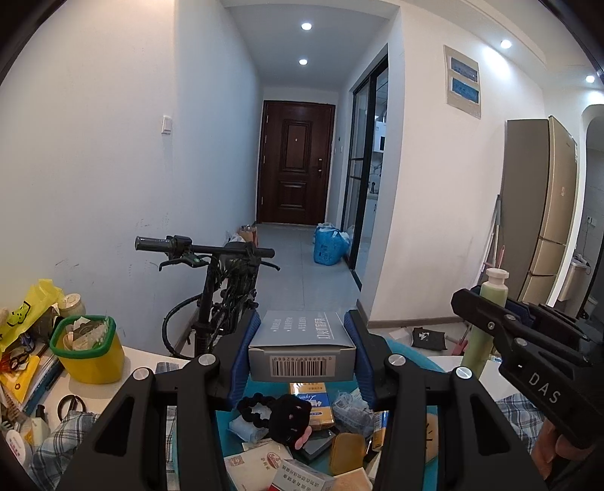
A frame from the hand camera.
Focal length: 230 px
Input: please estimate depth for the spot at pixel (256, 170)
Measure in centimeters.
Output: 357.1 centimeters
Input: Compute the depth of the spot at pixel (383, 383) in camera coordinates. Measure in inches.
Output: 2.7 inches
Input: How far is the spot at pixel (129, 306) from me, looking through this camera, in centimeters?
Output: 73.8 centimeters
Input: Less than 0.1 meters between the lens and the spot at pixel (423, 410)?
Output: Yes
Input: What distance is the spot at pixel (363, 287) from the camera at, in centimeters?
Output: 177.0 centimeters
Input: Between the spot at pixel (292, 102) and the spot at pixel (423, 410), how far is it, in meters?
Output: 4.072 meters
